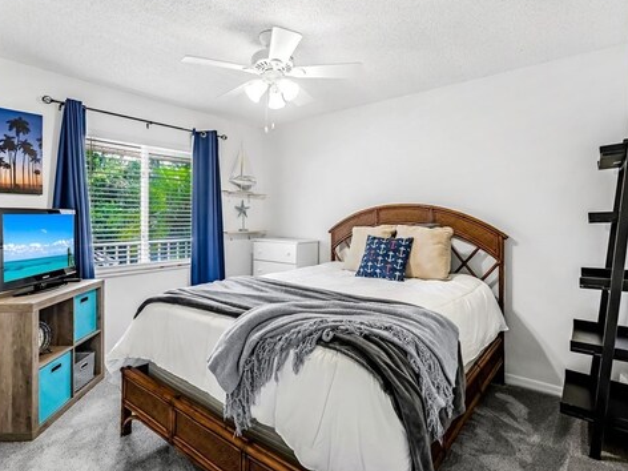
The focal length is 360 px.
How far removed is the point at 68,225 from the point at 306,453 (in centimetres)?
266

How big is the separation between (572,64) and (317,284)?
8.41 ft

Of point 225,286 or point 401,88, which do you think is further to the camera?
point 401,88

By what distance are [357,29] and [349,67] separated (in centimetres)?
28

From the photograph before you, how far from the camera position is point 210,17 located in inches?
84.5

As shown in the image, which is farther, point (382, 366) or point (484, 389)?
point (484, 389)

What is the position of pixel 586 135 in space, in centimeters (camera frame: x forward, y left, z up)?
(273, -202, 75)

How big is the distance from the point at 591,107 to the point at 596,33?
20.1 inches

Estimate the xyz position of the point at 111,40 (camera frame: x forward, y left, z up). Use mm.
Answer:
(2433, 1428, 1372)

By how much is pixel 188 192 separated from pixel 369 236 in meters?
2.18

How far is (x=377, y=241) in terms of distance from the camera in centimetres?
321

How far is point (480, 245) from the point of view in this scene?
3.20 metres

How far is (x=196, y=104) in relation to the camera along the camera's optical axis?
3.86 meters

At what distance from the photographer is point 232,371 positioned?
62.6 inches

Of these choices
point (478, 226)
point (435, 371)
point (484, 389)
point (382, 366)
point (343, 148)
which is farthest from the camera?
point (343, 148)

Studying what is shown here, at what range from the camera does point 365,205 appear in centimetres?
401

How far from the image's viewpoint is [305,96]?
2682mm

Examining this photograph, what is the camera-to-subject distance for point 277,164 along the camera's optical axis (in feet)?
16.0

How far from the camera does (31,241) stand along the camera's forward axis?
2531 millimetres

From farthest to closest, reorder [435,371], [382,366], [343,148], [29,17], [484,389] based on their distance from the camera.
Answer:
[343,148] > [484,389] > [29,17] > [435,371] > [382,366]

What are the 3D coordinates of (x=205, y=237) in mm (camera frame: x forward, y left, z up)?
(4081, 1242, -15)

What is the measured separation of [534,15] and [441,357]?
2120 millimetres

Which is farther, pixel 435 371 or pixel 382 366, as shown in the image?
pixel 435 371
